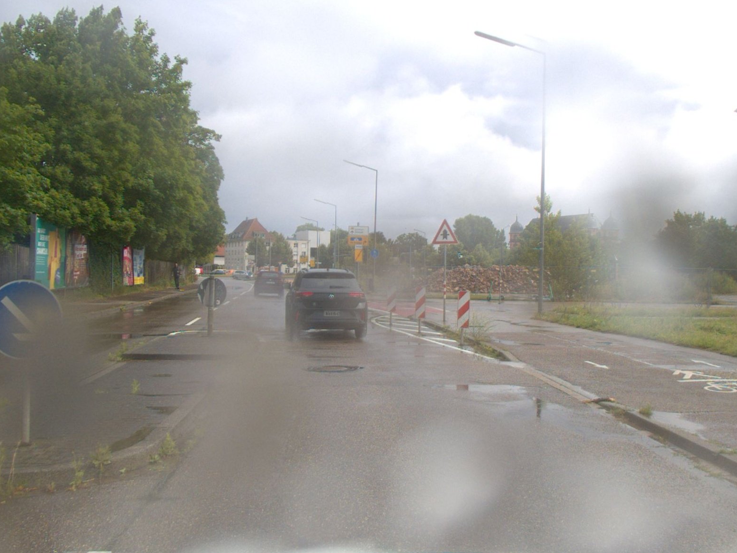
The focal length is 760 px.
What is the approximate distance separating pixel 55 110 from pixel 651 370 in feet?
83.6

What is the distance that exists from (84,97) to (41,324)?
28.5m

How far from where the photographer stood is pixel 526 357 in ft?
44.1

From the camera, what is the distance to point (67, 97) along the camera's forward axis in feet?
97.3

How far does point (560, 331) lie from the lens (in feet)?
60.0

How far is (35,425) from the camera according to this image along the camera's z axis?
6267mm

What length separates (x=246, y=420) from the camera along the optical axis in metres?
7.79

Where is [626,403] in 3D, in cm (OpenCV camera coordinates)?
(289, 136, 849)

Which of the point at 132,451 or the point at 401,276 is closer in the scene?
the point at 132,451

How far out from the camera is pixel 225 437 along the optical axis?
7.01 meters

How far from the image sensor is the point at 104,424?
6069mm

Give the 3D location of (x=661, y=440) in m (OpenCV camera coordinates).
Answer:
(2.89, 1.53, 7.45)

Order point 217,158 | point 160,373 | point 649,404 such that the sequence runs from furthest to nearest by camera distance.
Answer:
point 217,158 > point 649,404 > point 160,373

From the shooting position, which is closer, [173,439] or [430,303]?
[173,439]

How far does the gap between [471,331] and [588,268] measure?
3020cm

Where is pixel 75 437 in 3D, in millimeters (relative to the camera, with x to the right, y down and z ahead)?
(-2277, 1190, 6007)

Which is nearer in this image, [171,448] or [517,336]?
[171,448]

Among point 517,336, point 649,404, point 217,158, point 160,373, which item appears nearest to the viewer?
point 160,373

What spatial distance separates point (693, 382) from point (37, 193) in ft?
67.0

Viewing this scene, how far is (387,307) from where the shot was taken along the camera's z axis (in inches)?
881

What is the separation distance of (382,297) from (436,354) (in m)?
6.47

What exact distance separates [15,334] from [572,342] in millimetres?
11959

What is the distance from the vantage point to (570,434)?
22.9 feet
